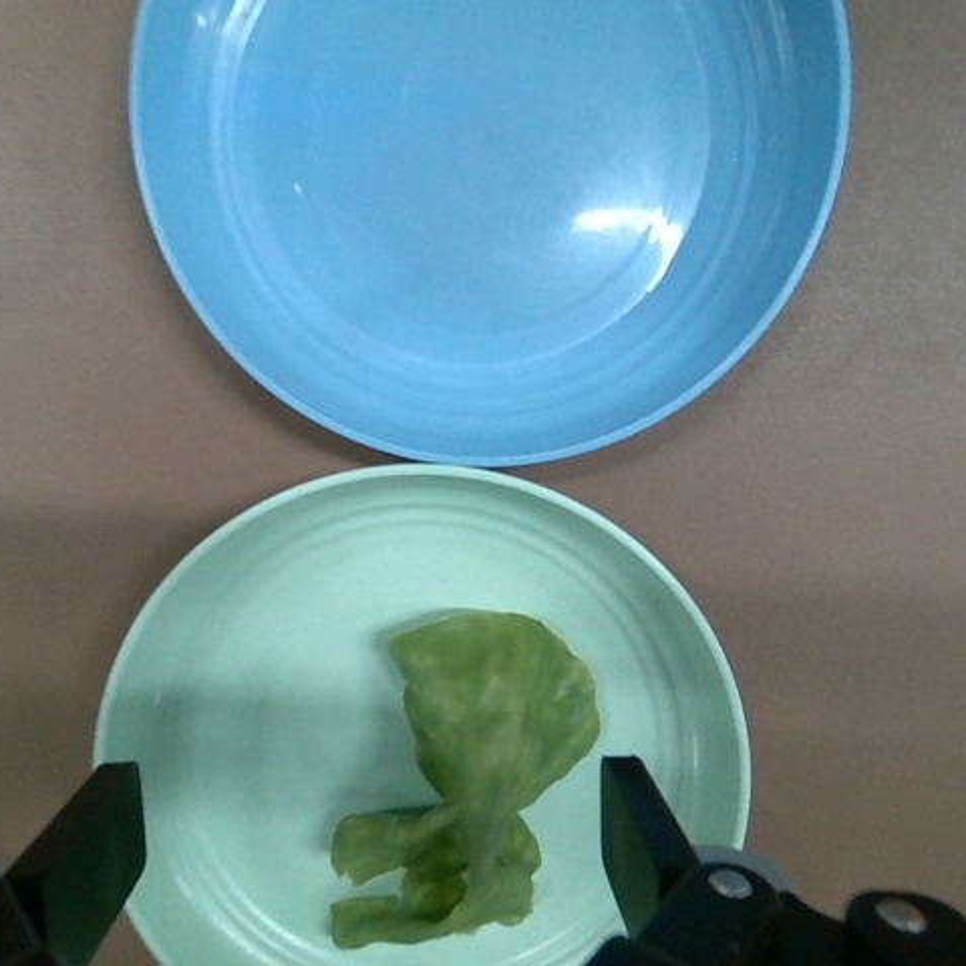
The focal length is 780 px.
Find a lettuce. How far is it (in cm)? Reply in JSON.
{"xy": [498, 695], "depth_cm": 21.6}
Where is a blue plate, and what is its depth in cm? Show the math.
Location: (486, 230)
Edge pixels: (157, 233), (820, 233)
Apparent size = 820 - 157 = 663 px
Physical size ≈ 18.2 cm
Distance = focal length × physical size / apparent size = 780 × 18.2 / 663 = 21.4 cm
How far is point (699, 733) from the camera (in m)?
0.24
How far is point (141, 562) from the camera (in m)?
0.25
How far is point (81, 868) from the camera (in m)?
0.12
